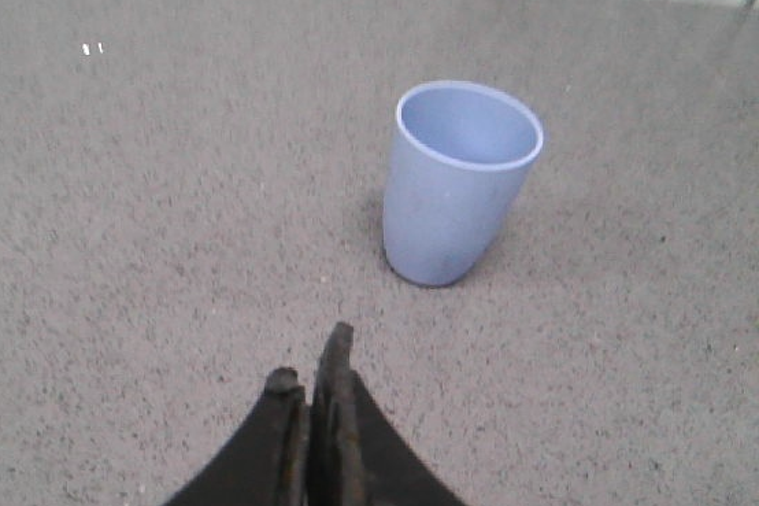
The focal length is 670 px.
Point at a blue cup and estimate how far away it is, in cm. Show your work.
Position in the image: (467, 143)
Opposite edges: (448, 284), (475, 84)
Span in pixels = √((475 - 448)² + (284 - 84)²) = 202 px
True span ≈ 11.7 cm
Distance from the camera = focal length · true span / span in pixels = 670 · 11.7 / 202 = 38.8 cm
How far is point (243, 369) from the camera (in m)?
0.358
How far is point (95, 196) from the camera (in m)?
0.439
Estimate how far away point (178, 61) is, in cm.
56.6
